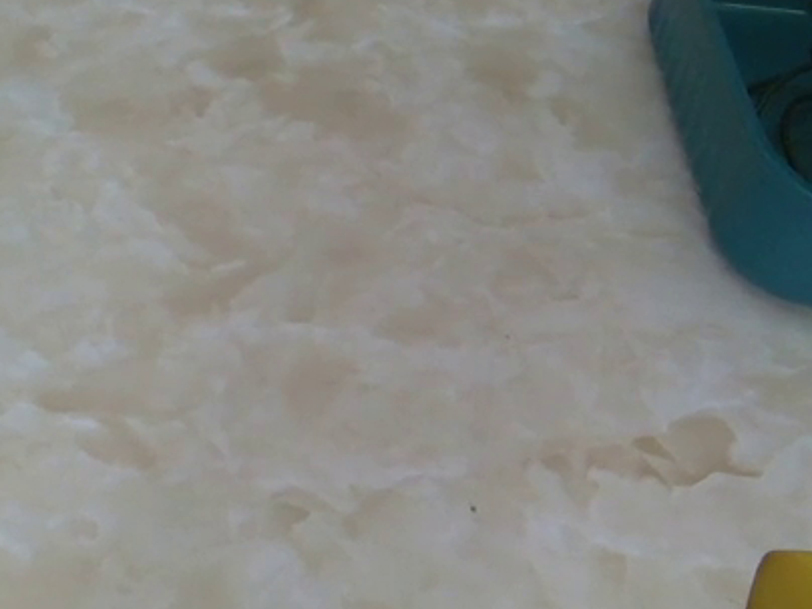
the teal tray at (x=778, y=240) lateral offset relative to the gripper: right by 6 inches
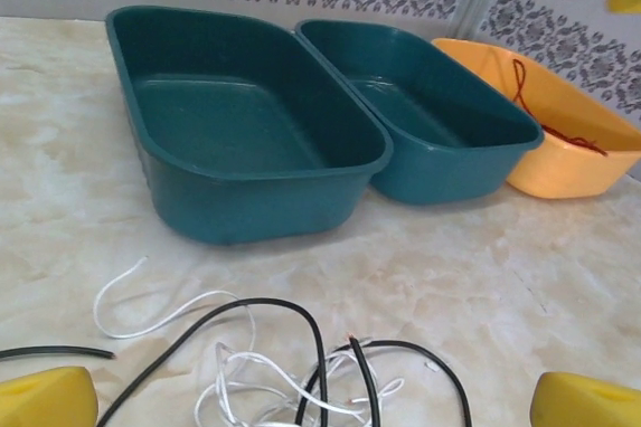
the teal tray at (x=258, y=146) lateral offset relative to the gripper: left by 2 inches
